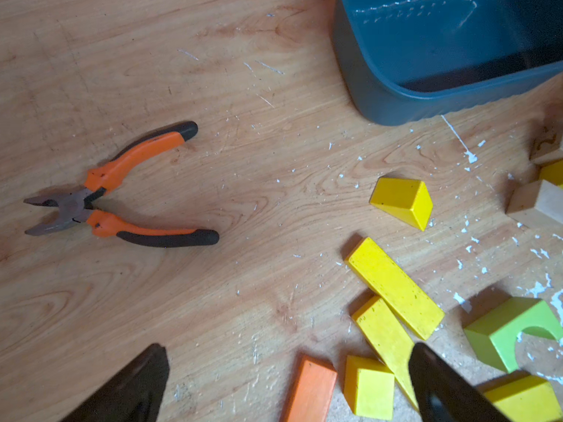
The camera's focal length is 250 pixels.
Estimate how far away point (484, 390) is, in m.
0.22
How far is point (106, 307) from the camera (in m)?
0.21
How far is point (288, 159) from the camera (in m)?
0.25
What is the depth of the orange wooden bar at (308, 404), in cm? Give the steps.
Actual size ≈ 3.3 cm
Endpoints: (288, 398), (329, 410)
Size in the image = √((329 - 288)² + (410 - 398)²) = 43 px
Depth = focal length · actual size / size in the image = 250 · 3.3 / 43 = 19.2 cm
